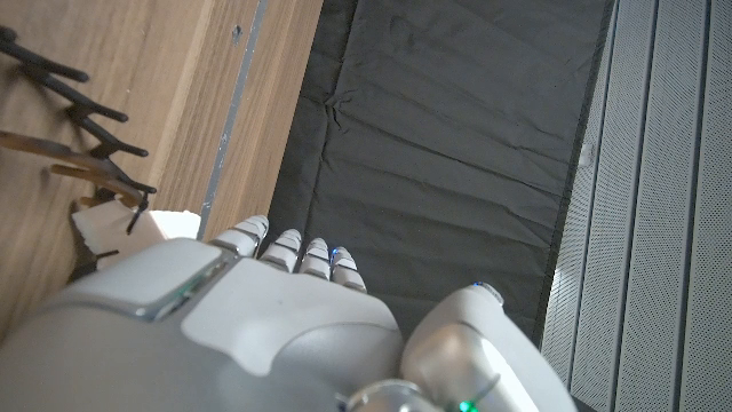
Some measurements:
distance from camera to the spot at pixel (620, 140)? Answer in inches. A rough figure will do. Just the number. 53
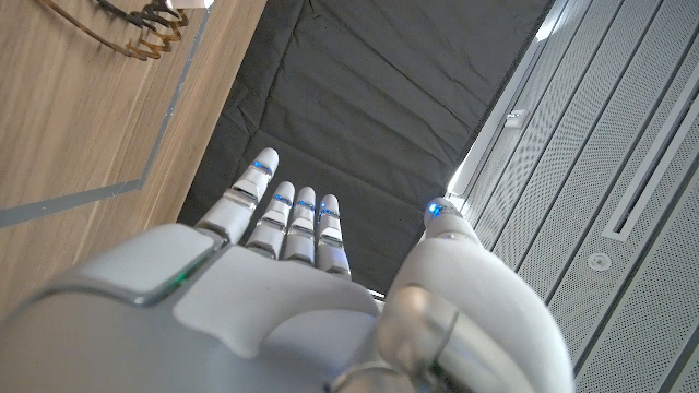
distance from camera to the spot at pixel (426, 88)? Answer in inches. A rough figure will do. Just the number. 35
